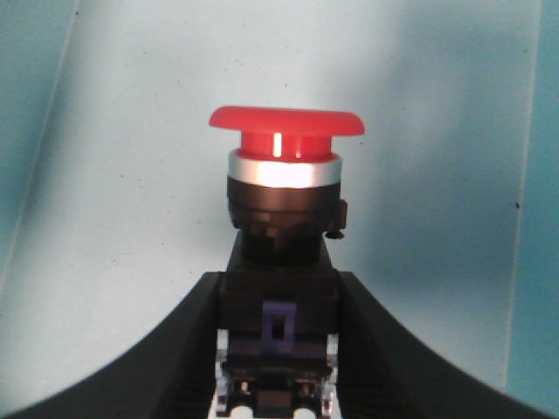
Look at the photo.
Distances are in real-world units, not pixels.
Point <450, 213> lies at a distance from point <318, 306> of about 14 cm.
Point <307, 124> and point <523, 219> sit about 15 cm from each other.
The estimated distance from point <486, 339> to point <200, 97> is 18 cm.
